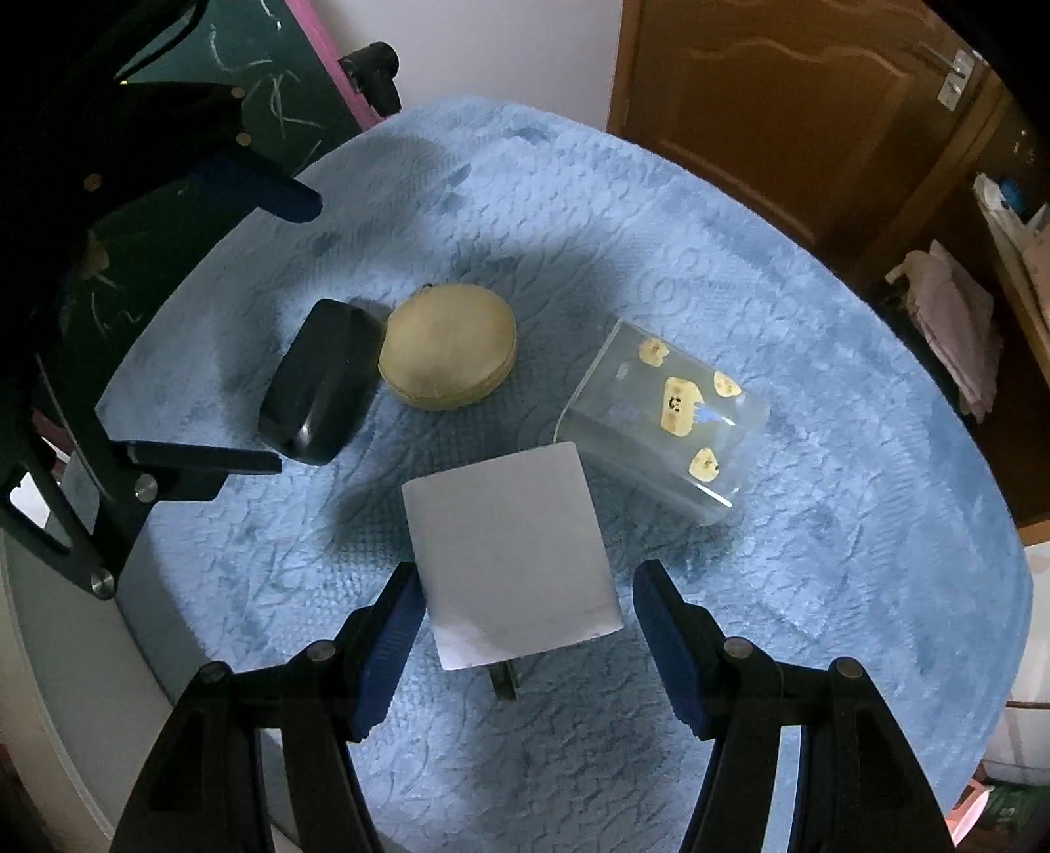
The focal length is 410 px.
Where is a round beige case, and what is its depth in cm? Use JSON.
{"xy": [446, 354], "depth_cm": 13.4}
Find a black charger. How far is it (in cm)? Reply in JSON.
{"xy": [322, 388], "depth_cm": 11.7}
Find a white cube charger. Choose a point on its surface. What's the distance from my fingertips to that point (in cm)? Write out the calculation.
Where the fingertips would meet: at (534, 574), depth ≈ 12.9 cm
White cube charger: at (505, 544), depth ≈ 10.4 cm
Ahead = object depth − fingertip depth = 10.4 − 12.9 = -2.5 cm
Right of the fingertips ≈ -0.8 cm
Down from the fingertips ≈ -1.5 cm
Total distance = √(ahead² + right² + down²) = √((-2.5)² + (-0.8)² + (-1.5)²) = 3.0 cm
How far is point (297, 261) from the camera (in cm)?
16.7
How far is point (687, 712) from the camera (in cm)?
6.8
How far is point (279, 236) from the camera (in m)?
0.175
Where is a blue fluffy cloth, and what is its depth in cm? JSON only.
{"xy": [819, 459], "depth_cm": 13.6}
